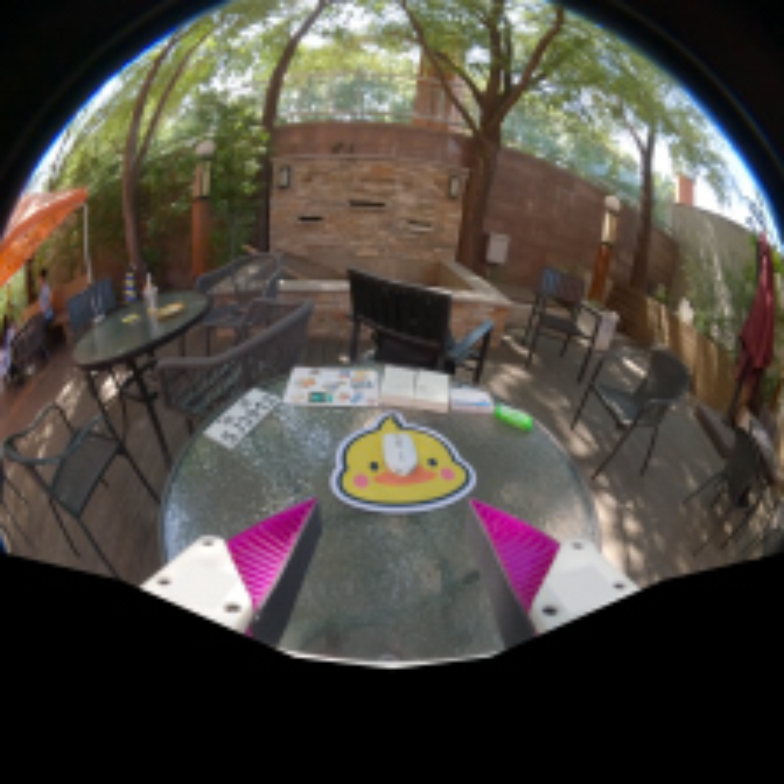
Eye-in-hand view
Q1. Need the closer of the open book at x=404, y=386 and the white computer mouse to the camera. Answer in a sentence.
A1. Of the open book at x=404, y=386 and the white computer mouse, the shallower in depth is the white computer mouse.

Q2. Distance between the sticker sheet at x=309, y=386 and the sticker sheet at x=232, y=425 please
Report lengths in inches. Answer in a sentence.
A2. The actual distance between the sticker sheet at x=309, y=386 and the sticker sheet at x=232, y=425 is close to 8.1 inches.

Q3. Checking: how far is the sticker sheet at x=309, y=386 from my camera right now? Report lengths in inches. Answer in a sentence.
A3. The sticker sheet at x=309, y=386 sits 27.2 inches from the camera.

